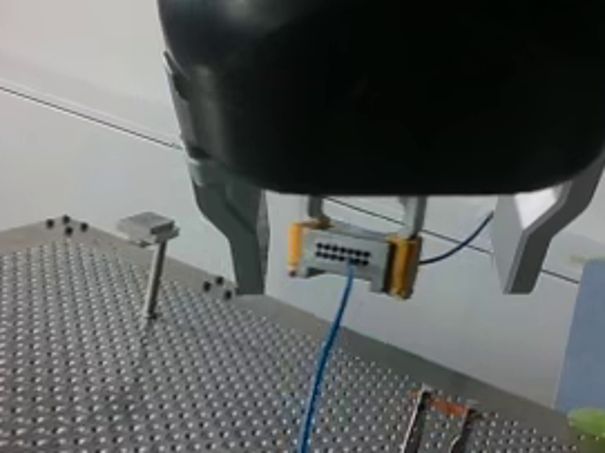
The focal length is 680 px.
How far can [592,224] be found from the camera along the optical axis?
127.3cm

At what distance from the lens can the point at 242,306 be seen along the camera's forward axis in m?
0.80

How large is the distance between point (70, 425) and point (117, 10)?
1350mm

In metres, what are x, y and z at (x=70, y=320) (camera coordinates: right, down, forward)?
(-0.230, 0.094, 0.683)

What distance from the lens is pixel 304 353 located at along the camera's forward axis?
72.5 cm

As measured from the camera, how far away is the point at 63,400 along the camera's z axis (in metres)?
0.56

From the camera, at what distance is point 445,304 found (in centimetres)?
121.9

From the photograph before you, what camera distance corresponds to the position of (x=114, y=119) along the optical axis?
144.9 cm

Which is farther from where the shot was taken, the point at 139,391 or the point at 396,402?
the point at 396,402

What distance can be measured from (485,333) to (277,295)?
41.9cm

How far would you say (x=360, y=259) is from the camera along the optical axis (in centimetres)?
31.1

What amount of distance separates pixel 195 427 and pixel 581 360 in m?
0.58

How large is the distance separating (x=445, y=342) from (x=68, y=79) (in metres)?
1.12

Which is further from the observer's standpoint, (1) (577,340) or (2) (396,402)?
(1) (577,340)

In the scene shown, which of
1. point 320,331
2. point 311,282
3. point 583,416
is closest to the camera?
point 583,416

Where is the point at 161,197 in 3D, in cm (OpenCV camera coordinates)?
(-29.4, -6.0, 143.8)

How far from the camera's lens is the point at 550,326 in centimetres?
114.5

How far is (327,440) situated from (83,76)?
1412 mm

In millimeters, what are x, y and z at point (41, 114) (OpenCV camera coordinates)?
(-568, -242, 1523)

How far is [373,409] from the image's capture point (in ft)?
2.12

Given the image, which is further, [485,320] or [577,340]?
[485,320]

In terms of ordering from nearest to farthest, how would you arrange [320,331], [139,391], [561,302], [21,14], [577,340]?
[139,391] < [320,331] < [577,340] < [561,302] < [21,14]

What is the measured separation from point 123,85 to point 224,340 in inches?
45.08
